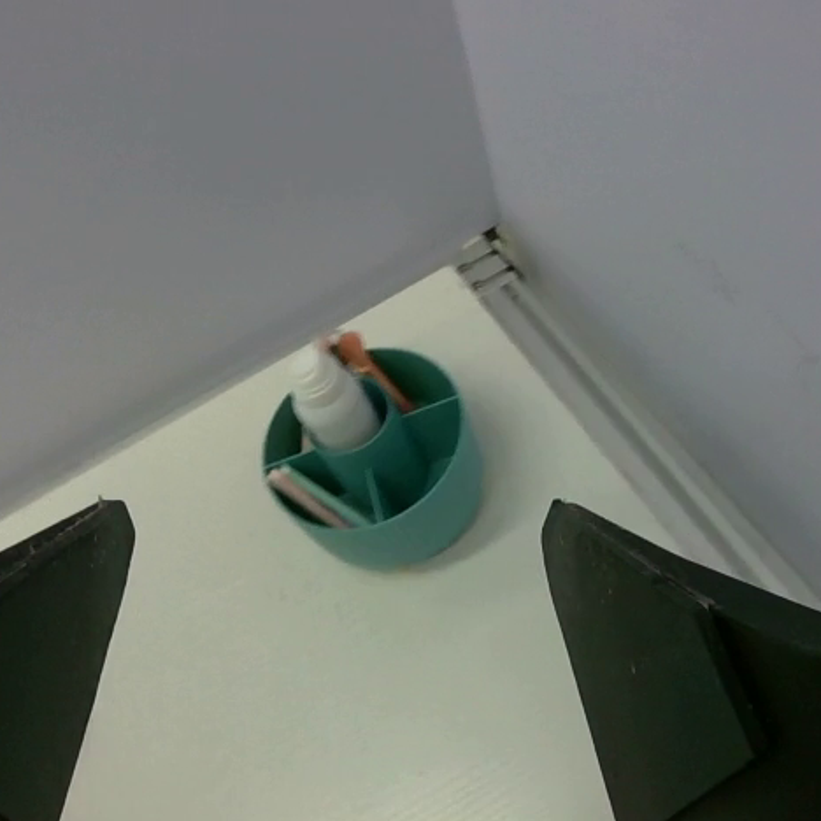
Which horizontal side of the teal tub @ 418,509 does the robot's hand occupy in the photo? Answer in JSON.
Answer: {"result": "left"}
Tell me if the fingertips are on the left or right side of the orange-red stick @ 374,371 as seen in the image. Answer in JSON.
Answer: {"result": "left"}
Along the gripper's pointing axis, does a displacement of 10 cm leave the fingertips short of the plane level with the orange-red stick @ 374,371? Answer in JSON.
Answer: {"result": true}
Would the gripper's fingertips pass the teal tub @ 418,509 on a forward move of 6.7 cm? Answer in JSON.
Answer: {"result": false}
